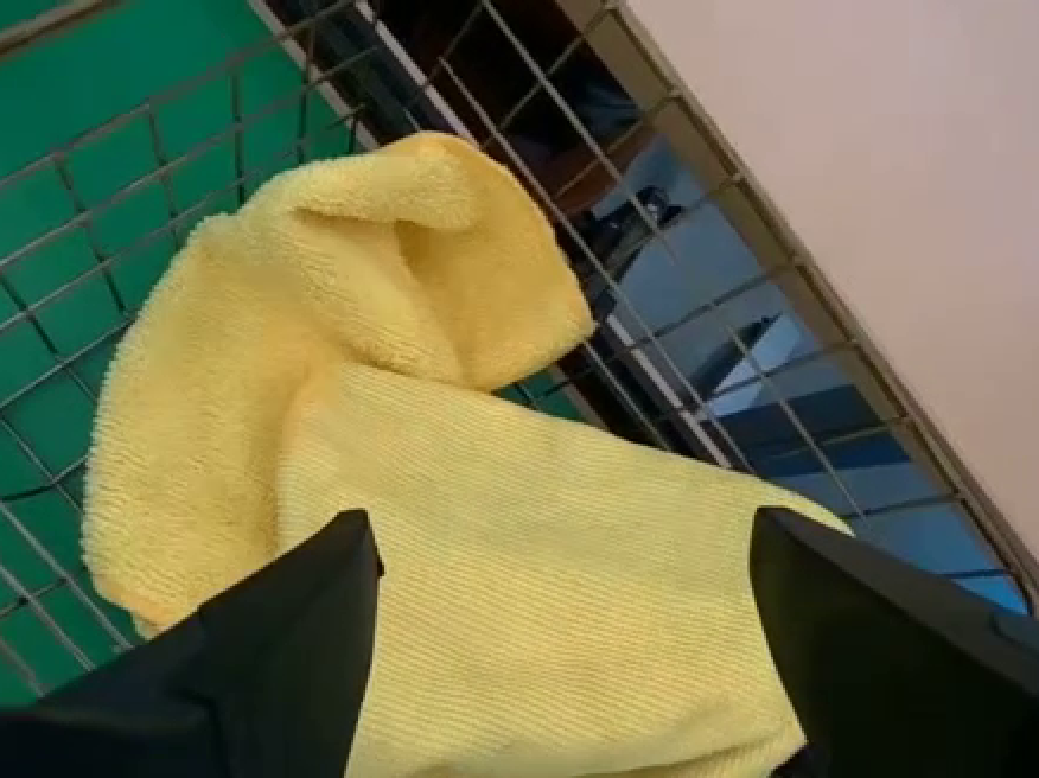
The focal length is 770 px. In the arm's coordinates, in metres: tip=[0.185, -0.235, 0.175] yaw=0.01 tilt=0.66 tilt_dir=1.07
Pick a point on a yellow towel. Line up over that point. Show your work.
Yellow towel: at (357, 304)
Where the gripper would land: (334, 571)
Gap right in the image: about -0.009 m (measured parallel to the ground, though from here the point appears right of the landing spot)
Gap up in the image: about 0.078 m
Image right, in the arm's axes = (cos(yaw), sin(yaw)) = (cos(0.01), sin(0.01)) = (1.000, 0.010)
Image up, in the arm's axes = (-sin(yaw), cos(yaw)) = (-0.010, 1.000)
Move = gap right * image right + gap up * image up = -0.009 * (1.000, 0.010) + 0.078 * (-0.010, 1.000) = (-0.010, 0.078) m
Target = tip + move = (0.185, -0.235) + (-0.010, 0.078) = (0.175, -0.157) m
Distance to move = sqrt((-0.010)^2 + 0.078^2) = 0.079 m
Lined up before the move (within 0.02 m)? 0.079 >= 0.02, so no
